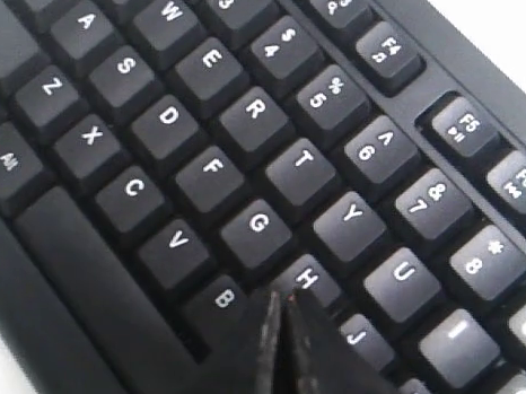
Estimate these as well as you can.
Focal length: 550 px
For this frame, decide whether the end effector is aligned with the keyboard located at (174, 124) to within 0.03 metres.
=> no
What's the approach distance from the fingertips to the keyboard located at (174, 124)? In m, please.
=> 0.046 metres
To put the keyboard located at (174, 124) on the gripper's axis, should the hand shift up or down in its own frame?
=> up
